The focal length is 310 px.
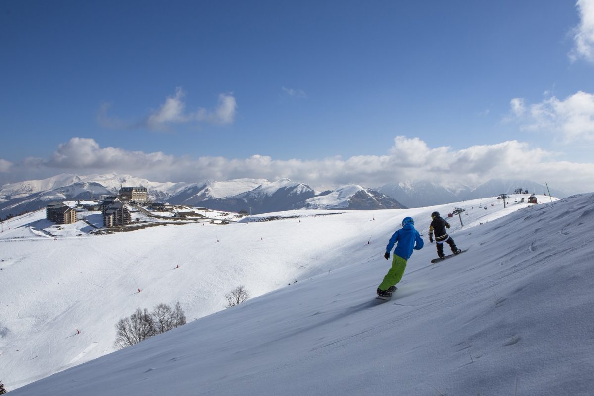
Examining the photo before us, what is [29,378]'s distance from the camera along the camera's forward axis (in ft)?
95.5

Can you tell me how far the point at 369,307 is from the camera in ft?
23.1

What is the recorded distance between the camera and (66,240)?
2591 inches

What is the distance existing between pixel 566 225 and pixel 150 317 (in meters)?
39.7

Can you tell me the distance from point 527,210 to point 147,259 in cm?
5579

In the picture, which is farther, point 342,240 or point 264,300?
point 342,240

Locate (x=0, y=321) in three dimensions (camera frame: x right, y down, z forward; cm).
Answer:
(-3827, 1586, 3956)

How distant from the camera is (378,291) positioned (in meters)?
7.37

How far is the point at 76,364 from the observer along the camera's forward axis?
29.9 m

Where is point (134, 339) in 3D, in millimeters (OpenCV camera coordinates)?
(-17967, 15663, 34000)

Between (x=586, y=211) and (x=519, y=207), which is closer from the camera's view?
(x=586, y=211)

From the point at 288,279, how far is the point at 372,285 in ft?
119

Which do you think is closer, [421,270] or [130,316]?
[421,270]

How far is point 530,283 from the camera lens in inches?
147

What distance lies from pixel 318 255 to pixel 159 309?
25927 millimetres

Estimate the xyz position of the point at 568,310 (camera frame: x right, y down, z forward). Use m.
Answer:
(2.41, 1.00, 2.73)

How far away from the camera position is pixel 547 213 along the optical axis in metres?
11.6

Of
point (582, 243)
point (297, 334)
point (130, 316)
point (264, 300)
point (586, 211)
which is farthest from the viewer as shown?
point (130, 316)

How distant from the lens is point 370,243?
2010 inches

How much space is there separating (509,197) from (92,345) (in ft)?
230

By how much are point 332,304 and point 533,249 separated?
500 centimetres

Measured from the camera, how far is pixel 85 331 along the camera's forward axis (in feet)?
118

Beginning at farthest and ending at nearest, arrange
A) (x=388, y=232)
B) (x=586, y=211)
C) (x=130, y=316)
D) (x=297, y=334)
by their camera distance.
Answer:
(x=388, y=232) > (x=130, y=316) > (x=586, y=211) > (x=297, y=334)
